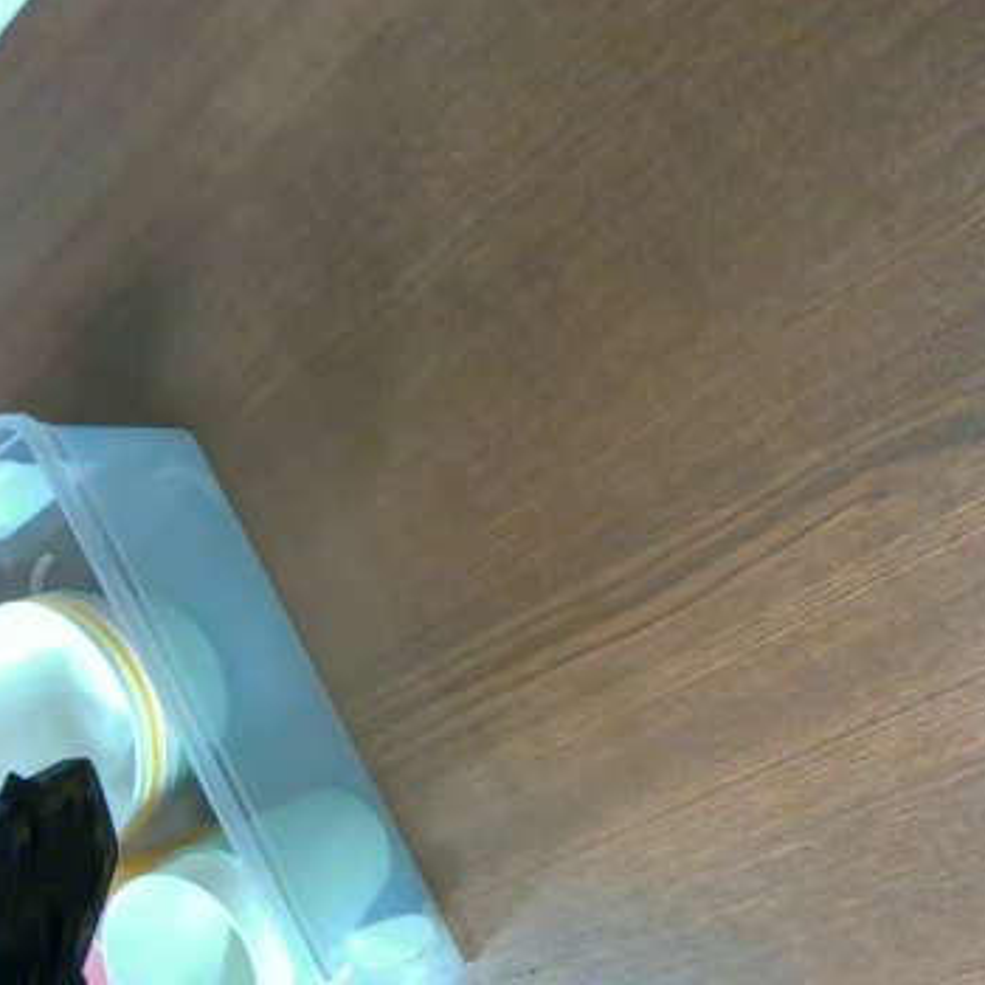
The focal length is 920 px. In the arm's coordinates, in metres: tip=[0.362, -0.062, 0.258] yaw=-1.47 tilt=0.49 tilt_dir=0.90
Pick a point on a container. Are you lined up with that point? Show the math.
Container: at (128, 505)
Where the gripper would land: (806, 508)
Gap right in the image ≈ -0.266 m
Gap up in the image ≈ -0.005 m
Image right, in the arm's axes = (cos(yaw), sin(yaw)) = (cos(-1.47), sin(-1.47)) = (0.101, -0.995)
Image up, in the arm's axes = (-sin(yaw), cos(yaw)) = (0.995, 0.101)
Move = gap right × image right + gap up × image up = -0.266 × (0.101, -0.995) + (-0.005) × (0.995, 0.101) = (-0.032, 0.264) m
Target = tip + move = (0.362, -0.062) + (-0.032, 0.264) = (0.330, 0.202) m
Distance to move = √((-0.032)² + 0.264²) = 0.266 m
Lined up (within 0.02 m)? 0.266 ≥ 0.02, so no
